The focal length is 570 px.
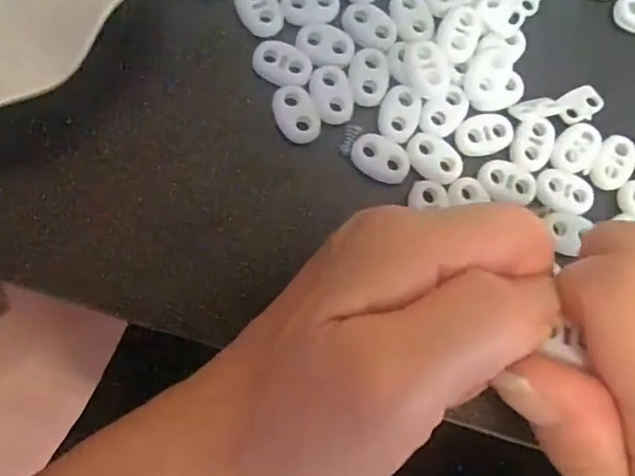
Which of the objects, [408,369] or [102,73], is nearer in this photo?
[408,369]

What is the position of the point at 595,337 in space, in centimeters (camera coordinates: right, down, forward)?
(6.4, 2.3, 13.2)

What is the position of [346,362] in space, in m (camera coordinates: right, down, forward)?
(0.006, 0.026, 0.117)

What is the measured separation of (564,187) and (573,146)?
0.017 meters

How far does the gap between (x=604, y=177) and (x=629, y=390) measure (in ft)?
0.390

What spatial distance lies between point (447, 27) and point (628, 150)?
8.6cm

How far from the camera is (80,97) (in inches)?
8.17

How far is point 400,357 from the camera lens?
0.114 meters

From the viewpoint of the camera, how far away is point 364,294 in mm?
124

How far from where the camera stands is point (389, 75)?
0.714 feet

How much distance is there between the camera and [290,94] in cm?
21.0

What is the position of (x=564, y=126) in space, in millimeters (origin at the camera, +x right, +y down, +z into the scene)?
(98, -44, 227)

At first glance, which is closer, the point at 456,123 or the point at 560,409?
the point at 560,409

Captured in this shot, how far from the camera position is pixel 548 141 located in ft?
0.723

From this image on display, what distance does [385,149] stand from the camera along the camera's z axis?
211 millimetres

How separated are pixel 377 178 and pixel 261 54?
6.3 cm

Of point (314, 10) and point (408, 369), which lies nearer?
point (408, 369)

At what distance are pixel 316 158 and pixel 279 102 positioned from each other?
0.025 m

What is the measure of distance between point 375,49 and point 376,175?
50mm

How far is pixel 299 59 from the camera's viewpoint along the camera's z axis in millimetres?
213

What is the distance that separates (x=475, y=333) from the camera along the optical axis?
4.86 inches
